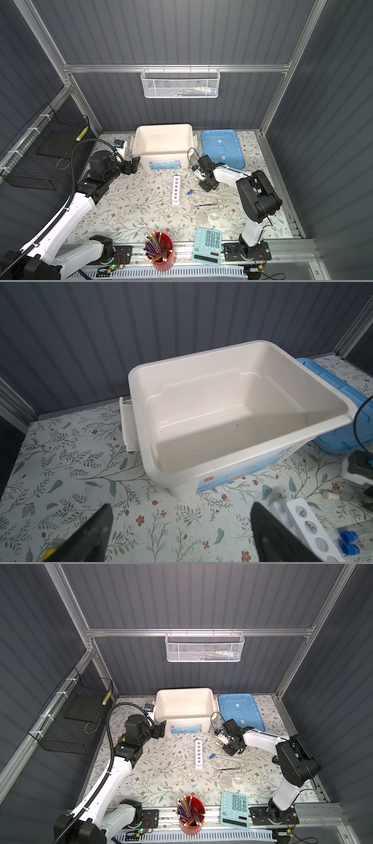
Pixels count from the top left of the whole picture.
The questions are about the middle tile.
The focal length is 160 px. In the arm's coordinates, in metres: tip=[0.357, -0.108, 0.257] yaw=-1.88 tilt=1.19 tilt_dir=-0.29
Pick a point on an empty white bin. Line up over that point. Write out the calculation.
Empty white bin: pixel (198, 362)
Where the gripper would land: (185, 550)
Offset right in the picture ≈ 0.042 m
Offset up in the picture ≈ 0.293 m
Picture right, in the arm's axes = (cos(yaw), sin(yaw)) = (cos(-1.88), sin(-1.88)) = (-0.304, -0.953)
Picture up, in the arm's axes = (-sin(yaw), cos(yaw)) = (0.953, -0.304)
Move = offset right × picture right + offset up × picture up = 0.042 × (-0.304, -0.953) + 0.293 × (0.953, -0.304) = (0.266, -0.129) m
New position = tip + move = (0.357, -0.108) + (0.266, -0.129) = (0.623, -0.237) m
Distance to move = √(0.266² + (-0.129)²) = 0.296 m
Lined up before the move (within 0.02 m)? 0.296 ≥ 0.02, so no
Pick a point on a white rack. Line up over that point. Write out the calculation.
White rack: pixel (313, 524)
Where the gripper would land: (185, 550)
Offset right in the picture ≈ 0.209 m
Offset up in the picture ≈ 0.025 m
Picture right, in the arm's axes = (cos(yaw), sin(yaw)) = (cos(-1.88), sin(-1.88)) = (-0.304, -0.953)
Picture up, in the arm's axes = (-sin(yaw), cos(yaw)) = (0.953, -0.304)
Move = offset right × picture right + offset up × picture up = 0.209 × (-0.304, -0.953) + 0.025 × (0.953, -0.304) = (-0.040, -0.207) m
New position = tip + move = (0.357, -0.108) + (-0.040, -0.207) = (0.317, -0.315) m
Distance to move = √((-0.040)² + (-0.207)²) = 0.211 m
Lined up before the move (within 0.02 m)? 0.211 ≥ 0.02, so no
